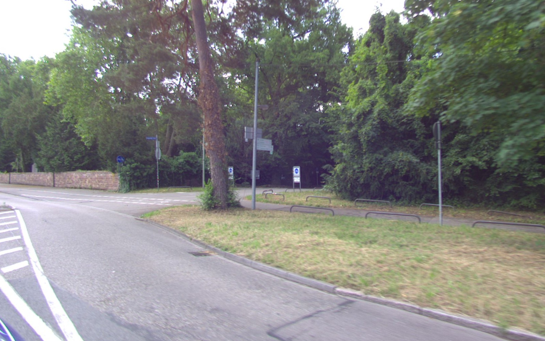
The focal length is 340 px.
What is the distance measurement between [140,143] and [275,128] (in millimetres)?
15112

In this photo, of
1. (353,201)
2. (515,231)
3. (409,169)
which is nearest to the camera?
(515,231)

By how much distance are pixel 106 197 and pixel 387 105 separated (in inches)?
797

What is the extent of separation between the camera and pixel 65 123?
31.6 metres

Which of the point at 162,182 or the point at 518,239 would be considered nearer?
the point at 518,239

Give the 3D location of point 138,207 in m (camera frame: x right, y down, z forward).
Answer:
(-7.06, 1.91, 17.99)

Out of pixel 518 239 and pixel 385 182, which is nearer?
pixel 518 239

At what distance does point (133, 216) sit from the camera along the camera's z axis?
48.6 feet

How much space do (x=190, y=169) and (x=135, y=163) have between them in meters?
4.79

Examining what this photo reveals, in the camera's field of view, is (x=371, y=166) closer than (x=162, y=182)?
Yes

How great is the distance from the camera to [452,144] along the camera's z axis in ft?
55.3

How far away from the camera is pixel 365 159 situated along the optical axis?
1798 centimetres

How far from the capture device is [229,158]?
14729mm

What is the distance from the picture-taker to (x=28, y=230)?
9.42 metres

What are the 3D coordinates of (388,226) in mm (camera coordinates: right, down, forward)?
(3588, 1664, 10415)

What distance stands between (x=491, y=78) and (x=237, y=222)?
306 inches

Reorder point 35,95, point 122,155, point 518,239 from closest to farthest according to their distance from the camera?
1. point 518,239
2. point 122,155
3. point 35,95

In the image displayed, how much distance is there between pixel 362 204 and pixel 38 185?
38770 millimetres

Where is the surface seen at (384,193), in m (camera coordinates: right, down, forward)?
(6.46, 1.28, 19.37)

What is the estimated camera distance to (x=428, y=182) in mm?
16099

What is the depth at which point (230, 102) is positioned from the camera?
19.7 metres

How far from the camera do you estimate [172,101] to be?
18756mm

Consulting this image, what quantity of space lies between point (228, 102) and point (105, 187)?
53.6 ft
